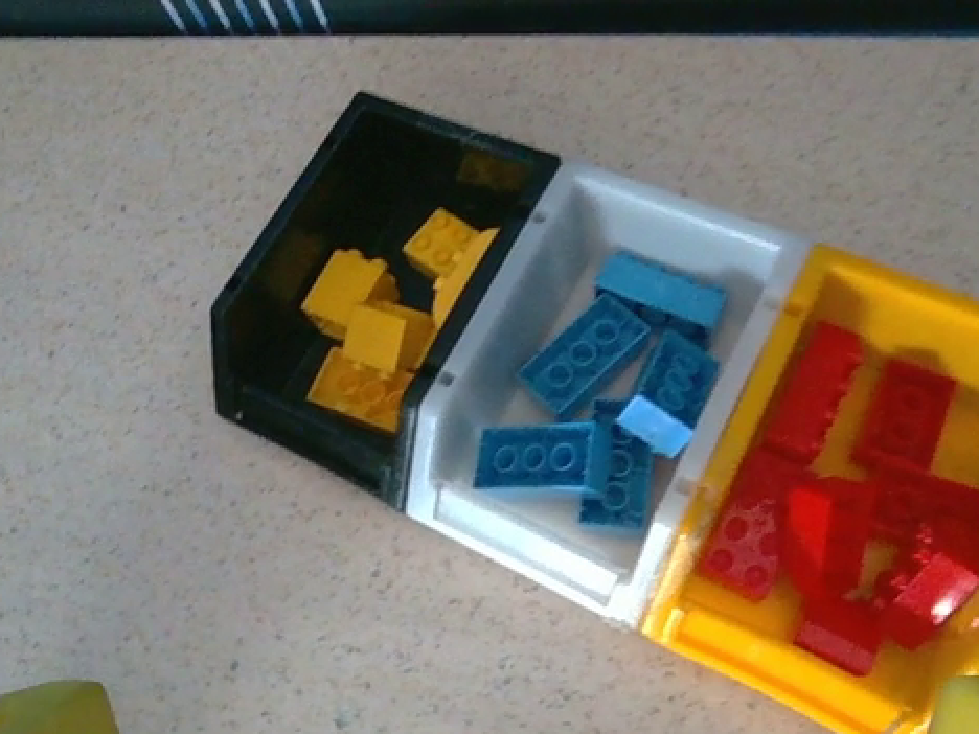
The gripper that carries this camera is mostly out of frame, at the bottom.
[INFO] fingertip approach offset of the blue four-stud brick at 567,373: 311 millimeters
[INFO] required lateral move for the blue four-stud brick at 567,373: right
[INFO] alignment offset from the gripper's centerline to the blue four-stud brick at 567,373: 27 millimeters to the right; 89 millimeters down
